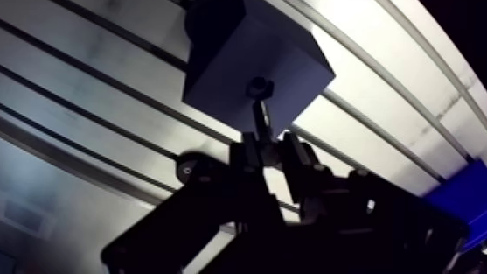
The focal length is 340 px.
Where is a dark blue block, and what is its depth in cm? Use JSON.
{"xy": [253, 59], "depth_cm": 20.4}
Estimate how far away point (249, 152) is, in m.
0.152
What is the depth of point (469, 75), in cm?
28.0
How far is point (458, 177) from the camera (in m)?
0.368
